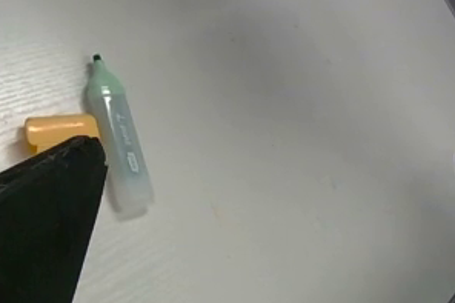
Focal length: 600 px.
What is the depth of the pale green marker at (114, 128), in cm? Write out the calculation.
Actual span: about 10.6 cm
Edge pixels: (96, 55), (137, 218)
Apparent span = sqrt((137 - 96)^2 + (218 - 55)^2) = 168 px
Distance = focal length * actual span / apparent span = 600 * 10.6 / 168 = 37.9 cm
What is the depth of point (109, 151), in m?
0.365
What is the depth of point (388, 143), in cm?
56.6
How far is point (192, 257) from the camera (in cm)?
37.9
